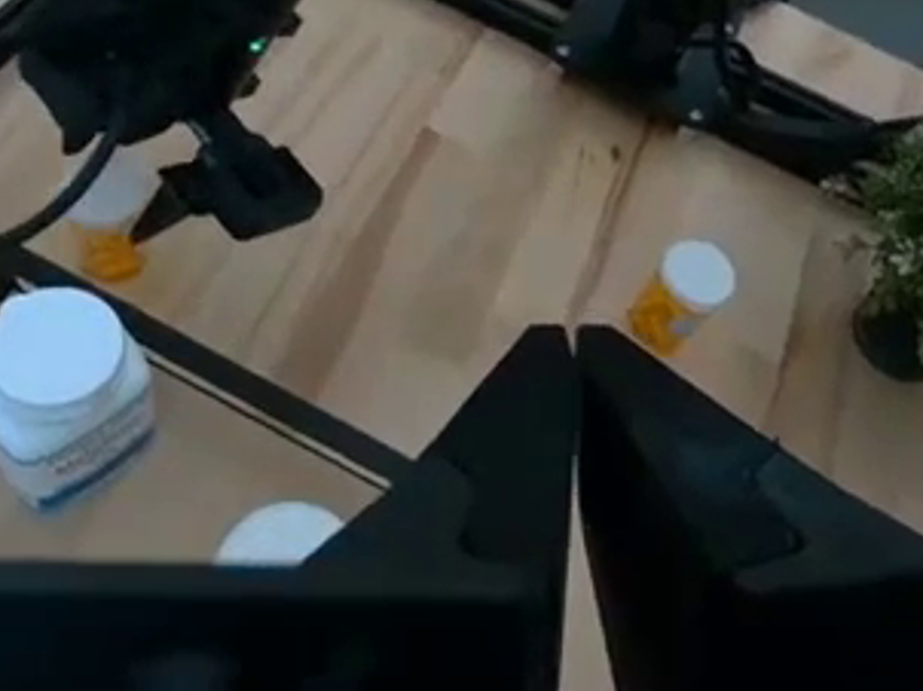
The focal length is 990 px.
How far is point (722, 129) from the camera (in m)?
0.740
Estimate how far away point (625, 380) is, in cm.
9.0
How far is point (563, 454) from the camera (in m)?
0.075
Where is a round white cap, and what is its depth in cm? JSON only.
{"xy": [53, 337], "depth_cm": 29.6}
